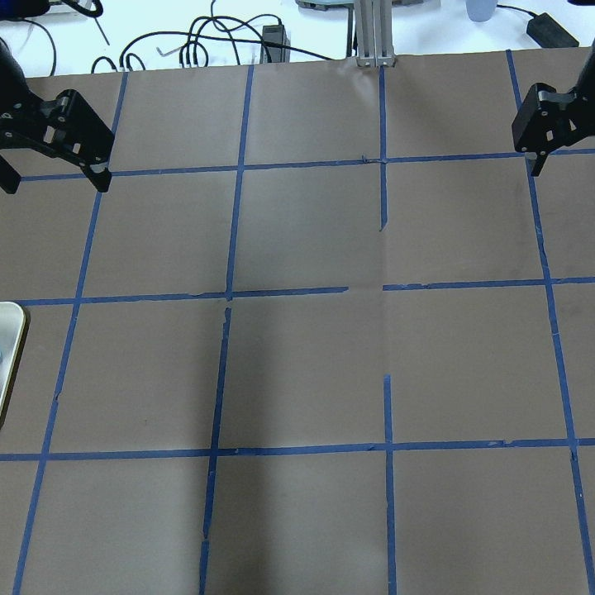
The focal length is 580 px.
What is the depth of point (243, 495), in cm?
77.0
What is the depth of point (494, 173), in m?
0.955
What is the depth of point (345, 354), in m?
0.840
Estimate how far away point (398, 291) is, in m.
0.876
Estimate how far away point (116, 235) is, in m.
0.949
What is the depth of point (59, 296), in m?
0.908
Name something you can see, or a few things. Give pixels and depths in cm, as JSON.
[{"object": "black cable bundle", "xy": [267, 32], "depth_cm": 121.2}, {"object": "cream plastic tray", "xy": [4, 321], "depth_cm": 89.6}, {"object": "aluminium frame post", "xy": [373, 18], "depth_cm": 97.0}, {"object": "black power adapter", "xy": [546, 31], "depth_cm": 114.7}, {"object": "blue cup on desk", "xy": [479, 11], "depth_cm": 118.8}]
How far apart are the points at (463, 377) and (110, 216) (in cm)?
63.4
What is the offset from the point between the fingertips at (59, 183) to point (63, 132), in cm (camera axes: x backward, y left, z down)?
6.0, -3.5, -3.0
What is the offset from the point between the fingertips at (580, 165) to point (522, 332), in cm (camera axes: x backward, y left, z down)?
-28.3, -1.8, 17.9
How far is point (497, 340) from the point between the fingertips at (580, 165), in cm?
33.9
